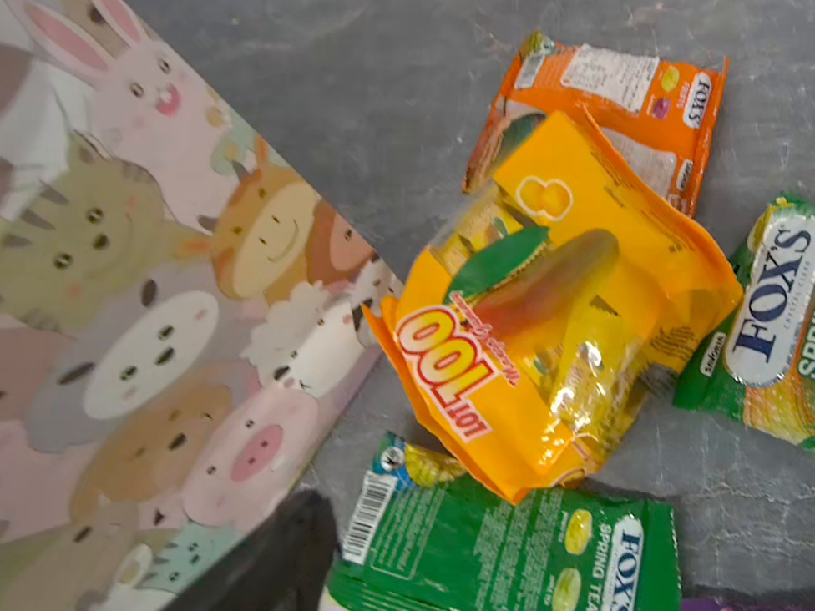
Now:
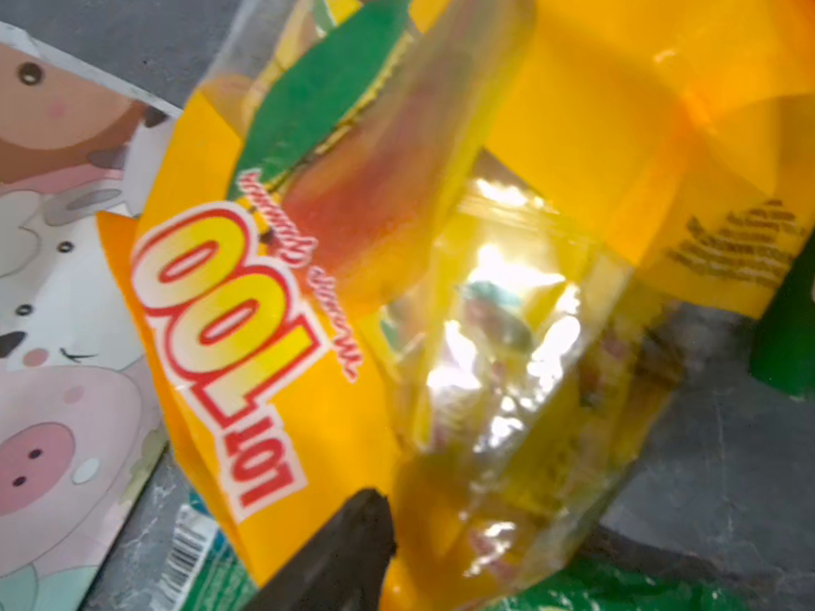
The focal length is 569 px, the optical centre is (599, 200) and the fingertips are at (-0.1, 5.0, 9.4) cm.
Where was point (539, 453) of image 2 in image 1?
[600, 420]
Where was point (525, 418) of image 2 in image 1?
[596, 405]
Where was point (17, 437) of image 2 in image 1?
[262, 431]
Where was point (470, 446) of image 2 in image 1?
[575, 415]
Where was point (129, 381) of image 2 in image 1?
[317, 406]
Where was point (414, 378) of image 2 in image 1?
[550, 386]
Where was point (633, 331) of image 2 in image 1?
[634, 372]
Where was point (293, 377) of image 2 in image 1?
[480, 386]
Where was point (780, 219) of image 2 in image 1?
[688, 334]
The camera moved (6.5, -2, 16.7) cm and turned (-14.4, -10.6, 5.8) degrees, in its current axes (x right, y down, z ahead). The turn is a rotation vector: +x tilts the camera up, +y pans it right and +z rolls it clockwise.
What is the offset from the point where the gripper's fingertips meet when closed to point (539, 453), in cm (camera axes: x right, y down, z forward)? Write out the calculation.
Same point in image 1: (600, 420)
Lens distortion: small, but non-square pixels can throw off triangulation
Estimated depth ≈ 9.5 cm
Right of the camera ≈ -1.0 cm
Down from the camera ≈ 4.0 cm
From the fingertips = (right, down, depth) - fingertips = (-1.0, 4.0, 9.5) - (-0.1, 5.0, 9.4) = (-0.9, -1.0, 0.1) cm
Between the fingers? maybe
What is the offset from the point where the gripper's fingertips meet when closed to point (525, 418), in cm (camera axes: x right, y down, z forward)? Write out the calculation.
Same point in image 1: (596, 405)
Lens distortion: small
With the camera's turn undone = (596, 405) rotated by (14.4, 10.6, -5.8) degrees = (713, 250)
Disparity in x = 713 - 525 = 188 px
Pixels from centre = 713 - 599 = 114 px
Depth = (focal length * move right - pixels from centre * move ahead) / disparity = (569 * 6.5 - 114 * 16.7) / 188 = (3698.5 - 1903.8) / 188 = 1794.7 / 188 = 9.5 cm
Right of the camera ≈ -1.2 cm
Down from the camera ≈ 3.5 cm
From the fingertips = (right, down, depth) - fingertips = (-1.2, 3.5, 9.5) - (-0.1, 5.0, 9.4) = (-1.1, -1.5, 0.1) cm
Between the fingers? maybe
